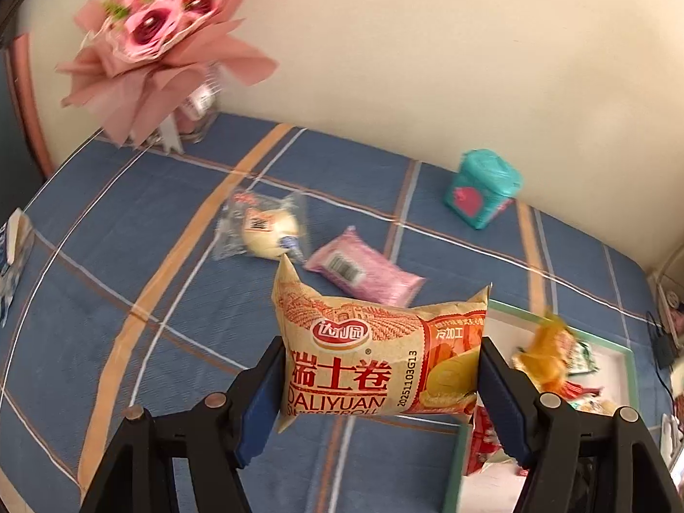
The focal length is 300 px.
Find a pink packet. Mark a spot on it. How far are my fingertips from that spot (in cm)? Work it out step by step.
Where the fingertips would meet: at (378, 341), depth ≈ 13.1 cm
Pink packet: at (363, 267), depth ≈ 28.7 cm
Ahead = object depth - fingertip depth = 28.7 - 13.1 = 15.6 cm
Right of the fingertips ≈ -1.5 cm
Down from the fingertips ≈ -3.1 cm
Distance = sqrt(ahead^2 + right^2 + down^2) = sqrt(15.6^2 + (-1.5)^2 + (-3.1)^2) = 16.0 cm
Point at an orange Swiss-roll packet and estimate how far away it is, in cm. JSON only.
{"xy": [375, 358], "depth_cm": 8.8}
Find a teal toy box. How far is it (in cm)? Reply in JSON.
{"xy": [480, 186], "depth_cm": 36.2}
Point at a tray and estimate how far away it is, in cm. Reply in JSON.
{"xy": [458, 478], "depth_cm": 20.2}
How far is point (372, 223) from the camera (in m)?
0.361
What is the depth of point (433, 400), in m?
0.097
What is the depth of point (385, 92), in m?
0.426
